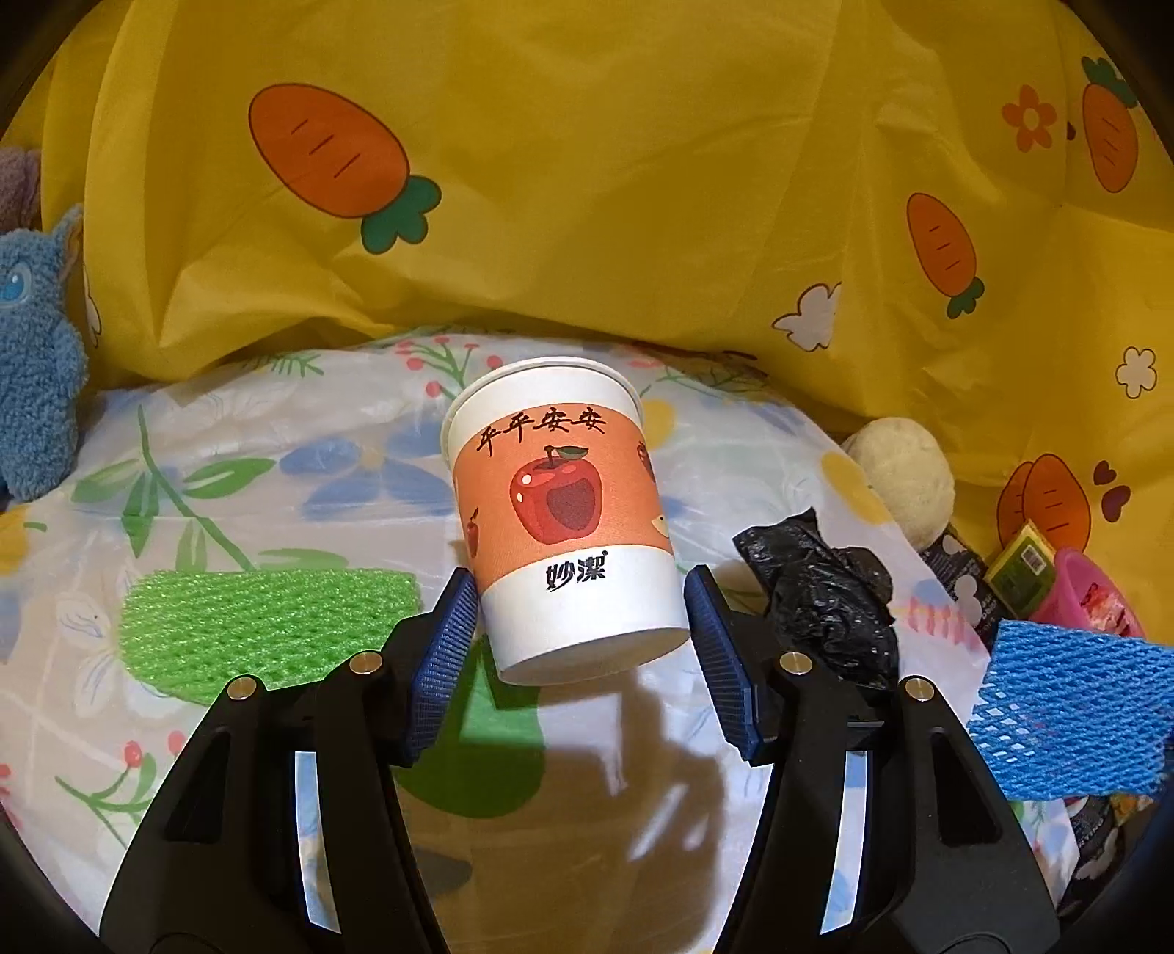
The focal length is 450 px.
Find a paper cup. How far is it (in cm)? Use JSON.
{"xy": [572, 564], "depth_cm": 10.0}
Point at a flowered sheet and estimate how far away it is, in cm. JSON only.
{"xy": [593, 816], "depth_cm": 12.1}
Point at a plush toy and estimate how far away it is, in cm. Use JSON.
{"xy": [899, 455], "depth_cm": 33.8}
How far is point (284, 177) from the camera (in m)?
0.205
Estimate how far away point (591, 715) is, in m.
0.153
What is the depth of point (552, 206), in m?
0.241
